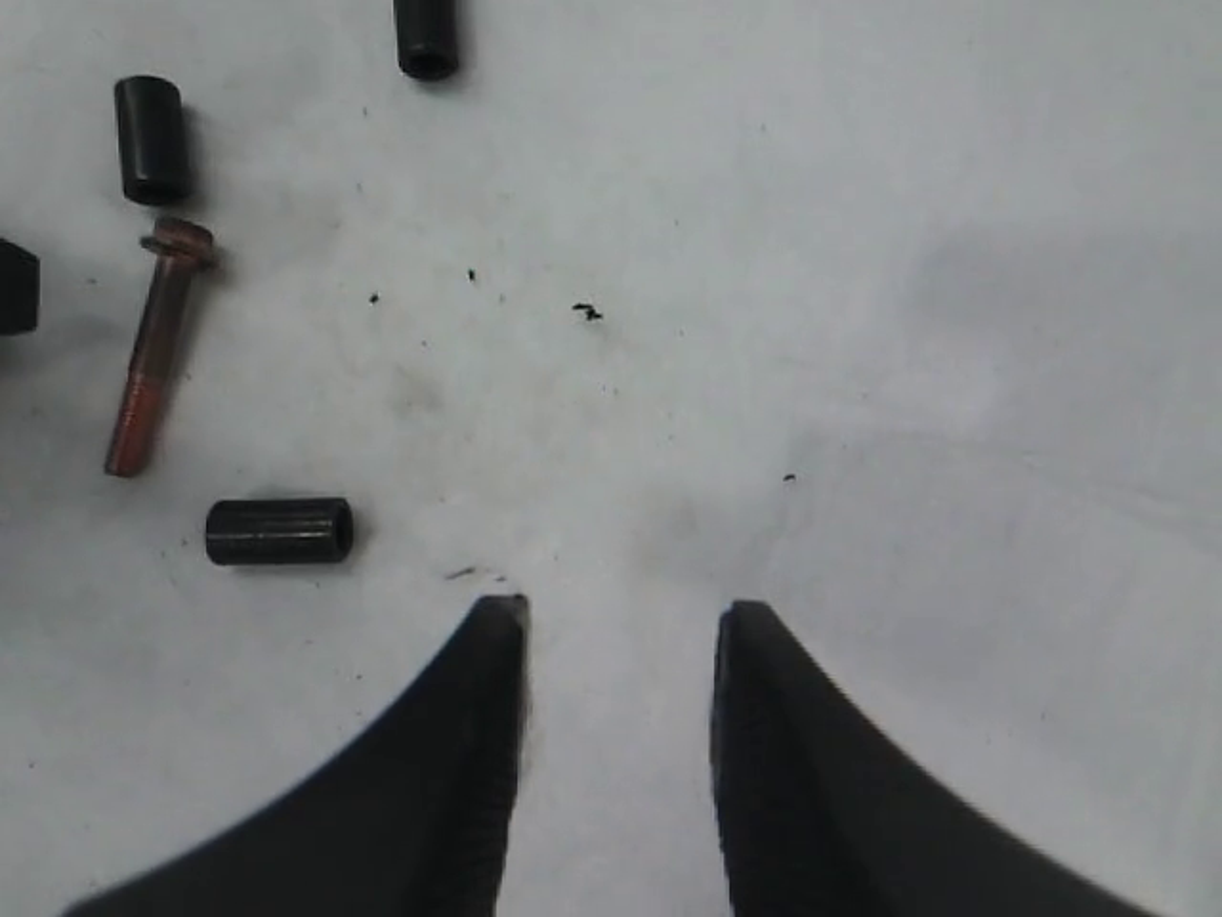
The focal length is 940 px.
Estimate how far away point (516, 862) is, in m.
0.248
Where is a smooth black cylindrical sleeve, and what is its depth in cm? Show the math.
Location: (252, 533)
Edges: (280, 501), (280, 564)
Size in the image = 564 − 501 = 63 px
Physical size ≈ 1.7 cm
Depth = focal length × physical size ÷ size in the image = 940 × 1.7 ÷ 63 = 25.4 cm
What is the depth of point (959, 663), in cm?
25.2
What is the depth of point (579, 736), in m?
0.253
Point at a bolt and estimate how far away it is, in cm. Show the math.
Location: (180, 243)
Edges: (142, 471), (183, 220)
Size in the image = √((183 − 142)² + (471 − 220)²) = 254 px
Physical size ≈ 7.2 cm
Depth = focal length × physical size ÷ size in the image = 940 × 7.2 ÷ 254 = 26.6 cm
